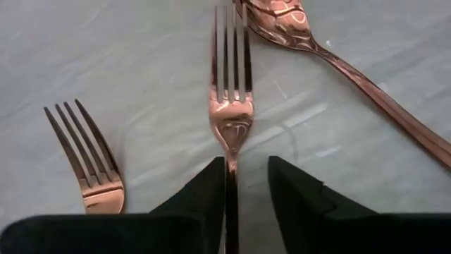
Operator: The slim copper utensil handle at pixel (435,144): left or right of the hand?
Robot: right
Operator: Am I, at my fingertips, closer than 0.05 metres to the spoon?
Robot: No
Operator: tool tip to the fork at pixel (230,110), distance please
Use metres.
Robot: 0.030
